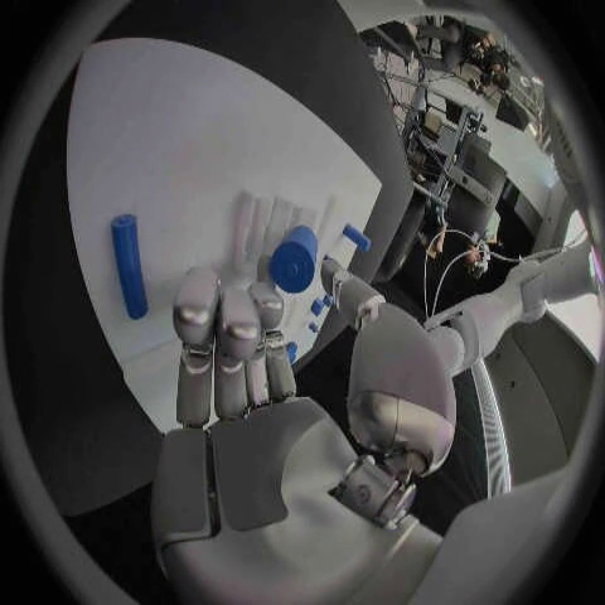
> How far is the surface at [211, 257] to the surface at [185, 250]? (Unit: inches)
Looks like 0.8 in.
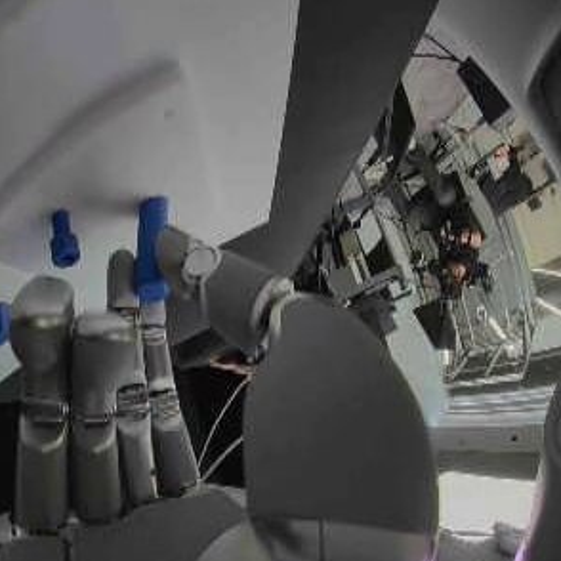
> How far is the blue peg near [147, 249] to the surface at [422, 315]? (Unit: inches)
Looks like 118.9 in.
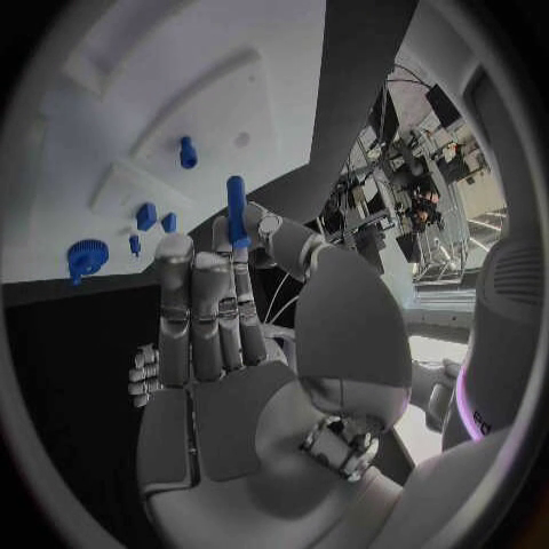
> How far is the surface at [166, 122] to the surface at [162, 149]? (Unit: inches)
Looks like 0.9 in.
